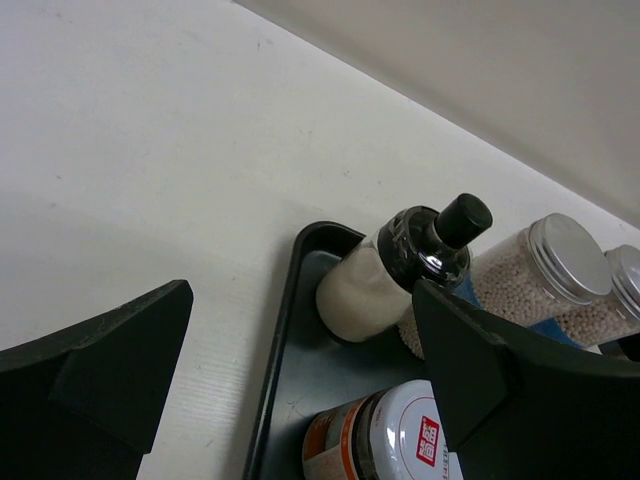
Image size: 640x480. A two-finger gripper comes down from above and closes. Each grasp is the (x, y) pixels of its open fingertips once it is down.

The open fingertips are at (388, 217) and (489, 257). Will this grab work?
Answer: Yes

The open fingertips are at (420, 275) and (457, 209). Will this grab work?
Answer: Yes

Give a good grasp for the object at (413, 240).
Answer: [[395, 206], [483, 281]]

